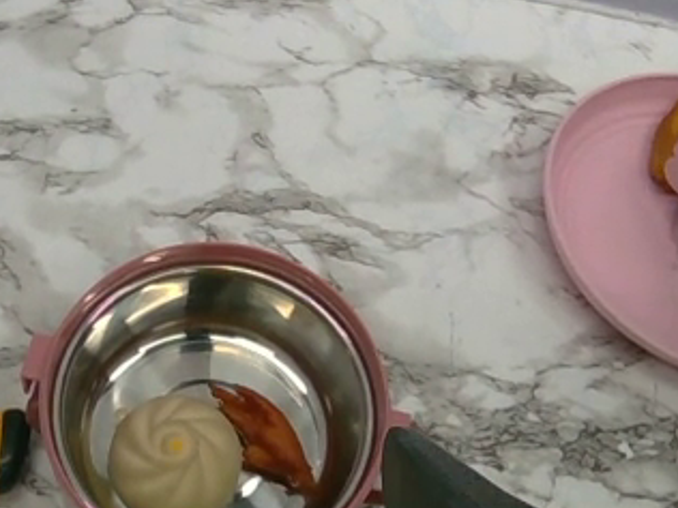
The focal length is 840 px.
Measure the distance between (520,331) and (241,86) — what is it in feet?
0.705

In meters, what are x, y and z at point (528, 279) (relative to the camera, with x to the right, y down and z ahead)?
(0.103, 0.015, 0.481)

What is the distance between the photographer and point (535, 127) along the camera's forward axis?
1.770ft

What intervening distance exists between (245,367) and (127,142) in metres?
0.155

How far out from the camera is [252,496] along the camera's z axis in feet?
1.258

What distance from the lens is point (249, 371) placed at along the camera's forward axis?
1.344 ft

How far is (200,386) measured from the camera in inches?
15.78

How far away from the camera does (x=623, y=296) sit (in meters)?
0.481

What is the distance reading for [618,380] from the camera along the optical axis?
1.507 feet

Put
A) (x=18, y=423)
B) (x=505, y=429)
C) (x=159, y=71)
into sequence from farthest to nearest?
(x=159, y=71) > (x=505, y=429) > (x=18, y=423)

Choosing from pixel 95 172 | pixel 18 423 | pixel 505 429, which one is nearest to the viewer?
pixel 18 423

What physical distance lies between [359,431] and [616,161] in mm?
260

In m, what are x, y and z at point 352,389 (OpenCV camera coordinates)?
(0.006, 0.060, 0.376)

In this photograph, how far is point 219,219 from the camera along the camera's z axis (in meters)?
0.461

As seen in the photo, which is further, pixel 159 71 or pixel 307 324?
pixel 159 71

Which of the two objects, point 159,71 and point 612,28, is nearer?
point 159,71

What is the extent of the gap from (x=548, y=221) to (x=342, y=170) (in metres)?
0.117

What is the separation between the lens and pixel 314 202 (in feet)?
1.570

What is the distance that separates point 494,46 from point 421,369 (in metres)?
0.238

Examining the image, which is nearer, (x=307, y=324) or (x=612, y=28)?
(x=307, y=324)

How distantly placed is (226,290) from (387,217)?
0.130 metres

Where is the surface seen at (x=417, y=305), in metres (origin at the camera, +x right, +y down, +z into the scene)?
(0.041, 0.028, 0.458)

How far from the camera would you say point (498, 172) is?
516 millimetres
